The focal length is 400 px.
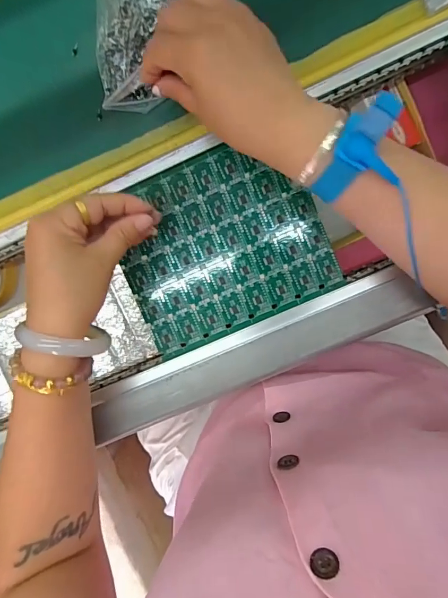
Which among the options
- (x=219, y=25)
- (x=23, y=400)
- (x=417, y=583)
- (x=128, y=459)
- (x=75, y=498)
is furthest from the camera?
(x=128, y=459)

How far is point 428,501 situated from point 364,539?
1.63 inches

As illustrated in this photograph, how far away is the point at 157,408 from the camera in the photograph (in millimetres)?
355

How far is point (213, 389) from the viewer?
34.4cm

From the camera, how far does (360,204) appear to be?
0.927 ft

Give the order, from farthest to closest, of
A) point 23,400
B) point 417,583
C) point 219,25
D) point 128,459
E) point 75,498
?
1. point 128,459
2. point 75,498
3. point 23,400
4. point 219,25
5. point 417,583

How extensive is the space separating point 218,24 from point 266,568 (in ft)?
1.026

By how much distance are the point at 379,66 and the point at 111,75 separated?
217mm

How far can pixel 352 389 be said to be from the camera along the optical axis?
1.161ft

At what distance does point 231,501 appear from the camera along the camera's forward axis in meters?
0.263

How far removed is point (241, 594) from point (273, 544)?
30 millimetres

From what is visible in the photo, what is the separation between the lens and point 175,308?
353mm

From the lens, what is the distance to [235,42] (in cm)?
23.8

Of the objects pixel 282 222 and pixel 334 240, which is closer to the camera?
pixel 282 222

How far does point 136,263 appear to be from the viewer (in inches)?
13.77

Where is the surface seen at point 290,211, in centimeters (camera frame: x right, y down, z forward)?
(5.6, -7.5, 34.0)

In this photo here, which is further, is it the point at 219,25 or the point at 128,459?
the point at 128,459

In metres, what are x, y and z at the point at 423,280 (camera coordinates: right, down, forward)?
(0.142, -0.013, 0.283)

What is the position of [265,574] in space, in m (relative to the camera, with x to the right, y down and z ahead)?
(0.023, 0.151, 0.218)

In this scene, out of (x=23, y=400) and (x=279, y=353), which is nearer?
(x=23, y=400)

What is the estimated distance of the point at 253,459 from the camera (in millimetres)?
294

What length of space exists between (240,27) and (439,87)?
0.255m

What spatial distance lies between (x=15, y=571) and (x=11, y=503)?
0.050 metres
